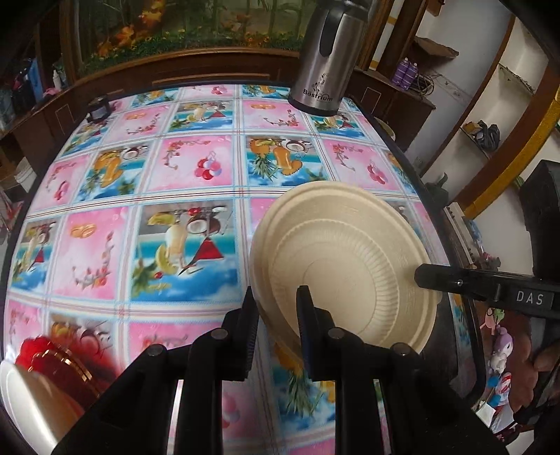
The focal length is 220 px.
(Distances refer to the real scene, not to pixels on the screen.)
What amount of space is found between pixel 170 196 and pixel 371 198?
23.9cm

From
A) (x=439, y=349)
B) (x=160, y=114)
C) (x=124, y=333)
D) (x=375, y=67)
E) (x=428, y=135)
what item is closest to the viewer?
(x=124, y=333)

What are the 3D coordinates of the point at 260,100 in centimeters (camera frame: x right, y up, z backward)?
(-4.4, 31.4, -42.7)

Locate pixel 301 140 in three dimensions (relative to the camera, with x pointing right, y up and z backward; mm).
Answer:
(41, 173, -363)

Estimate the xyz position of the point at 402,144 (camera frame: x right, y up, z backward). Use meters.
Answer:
(0.955, 0.711, -1.358)

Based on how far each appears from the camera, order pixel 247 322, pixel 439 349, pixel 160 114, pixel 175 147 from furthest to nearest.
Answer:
pixel 160 114
pixel 175 147
pixel 439 349
pixel 247 322

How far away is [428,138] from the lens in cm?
121.1

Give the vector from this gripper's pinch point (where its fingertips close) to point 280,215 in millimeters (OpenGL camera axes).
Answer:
(1, 49, -14)

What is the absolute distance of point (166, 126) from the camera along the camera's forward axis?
0.332m

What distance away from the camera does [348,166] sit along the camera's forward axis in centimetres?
34.8

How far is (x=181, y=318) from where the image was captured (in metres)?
0.187

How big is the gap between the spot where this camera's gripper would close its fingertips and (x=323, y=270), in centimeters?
5.1

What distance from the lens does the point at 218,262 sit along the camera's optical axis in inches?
8.83

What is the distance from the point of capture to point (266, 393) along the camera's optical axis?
6.47 inches

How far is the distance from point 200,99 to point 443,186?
1.470m

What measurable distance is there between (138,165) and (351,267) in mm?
330

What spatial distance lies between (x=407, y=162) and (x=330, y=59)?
0.912 ft

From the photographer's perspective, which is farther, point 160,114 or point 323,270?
point 160,114

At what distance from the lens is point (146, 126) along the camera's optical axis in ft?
1.073

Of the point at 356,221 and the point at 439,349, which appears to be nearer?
the point at 356,221

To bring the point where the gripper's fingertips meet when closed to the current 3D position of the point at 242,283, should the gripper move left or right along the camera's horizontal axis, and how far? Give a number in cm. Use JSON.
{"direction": "left", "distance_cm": 3.9}

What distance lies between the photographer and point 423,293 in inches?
5.46

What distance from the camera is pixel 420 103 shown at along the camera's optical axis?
1017 mm

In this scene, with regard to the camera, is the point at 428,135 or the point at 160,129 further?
the point at 428,135

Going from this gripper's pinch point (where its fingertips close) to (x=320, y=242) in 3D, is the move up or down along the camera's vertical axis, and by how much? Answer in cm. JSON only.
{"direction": "up", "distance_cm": 2.9}

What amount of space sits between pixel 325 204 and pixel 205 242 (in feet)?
0.456

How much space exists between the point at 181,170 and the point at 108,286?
0.189 metres
